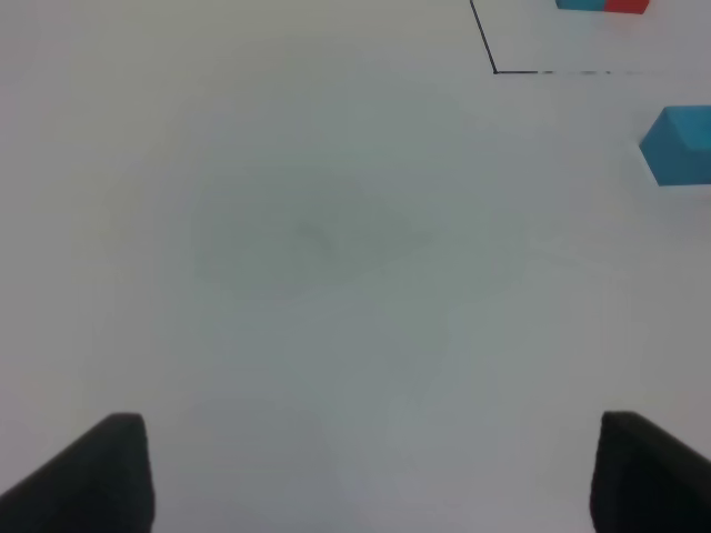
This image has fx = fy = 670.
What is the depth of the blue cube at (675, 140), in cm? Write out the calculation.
Actual size ~ 5.2 cm
Endpoints: (675, 107), (675, 184)
Size in the image = 184 - 107 = 77 px
Distance from the camera = focal length * actual size / size in the image = 670 * 5.2 / 77 = 45.2 cm
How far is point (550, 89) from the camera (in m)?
0.53
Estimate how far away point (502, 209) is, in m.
0.45
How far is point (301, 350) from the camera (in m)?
0.37
